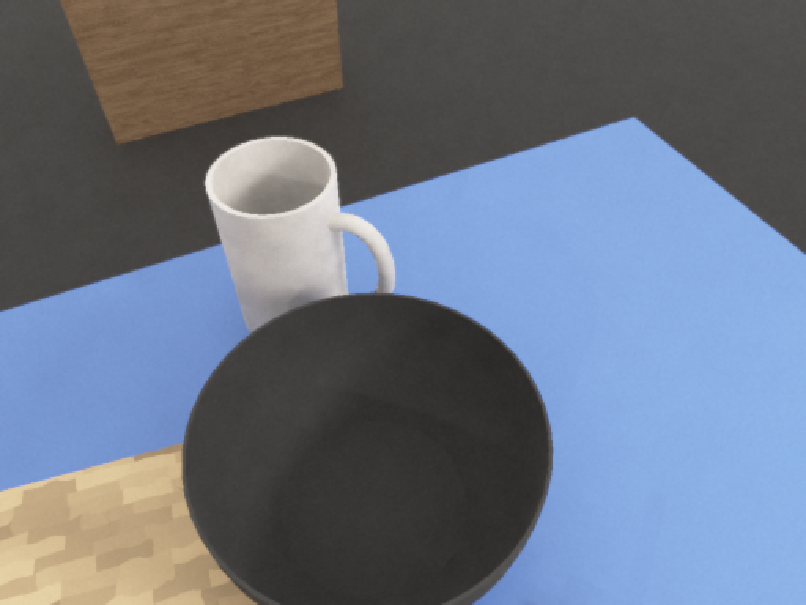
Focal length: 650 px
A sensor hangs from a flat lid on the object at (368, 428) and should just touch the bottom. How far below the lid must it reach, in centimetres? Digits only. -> 8
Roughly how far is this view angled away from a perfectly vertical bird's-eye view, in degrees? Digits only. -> 41
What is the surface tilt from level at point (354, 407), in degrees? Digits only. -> 47
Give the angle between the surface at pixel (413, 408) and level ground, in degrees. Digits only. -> 48
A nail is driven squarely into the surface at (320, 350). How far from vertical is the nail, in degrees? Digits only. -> 74
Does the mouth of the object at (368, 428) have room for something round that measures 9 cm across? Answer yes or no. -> yes
